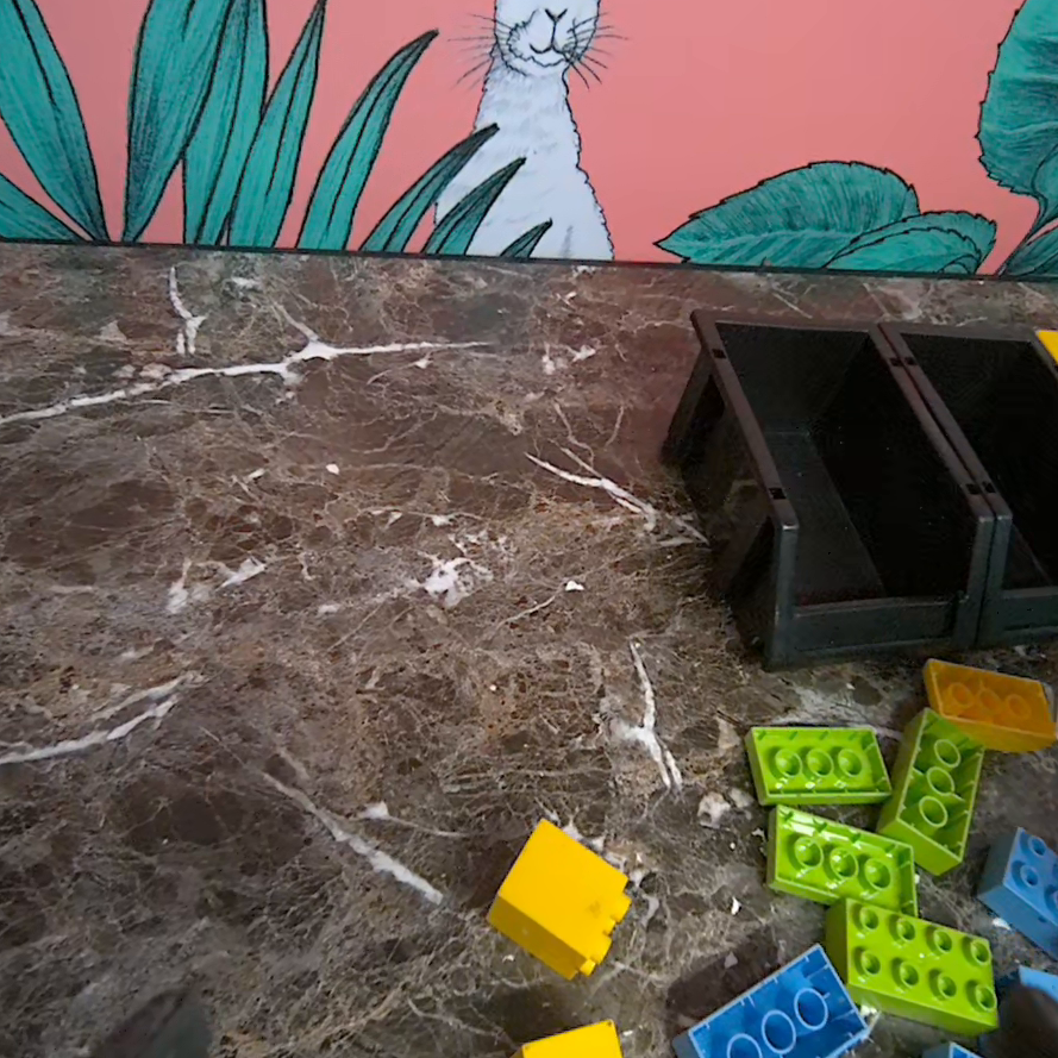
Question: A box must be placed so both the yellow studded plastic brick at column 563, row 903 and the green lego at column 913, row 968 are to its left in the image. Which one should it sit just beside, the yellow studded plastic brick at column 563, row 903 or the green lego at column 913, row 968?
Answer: the green lego

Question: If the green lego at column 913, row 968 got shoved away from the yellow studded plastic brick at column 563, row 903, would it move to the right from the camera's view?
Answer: yes

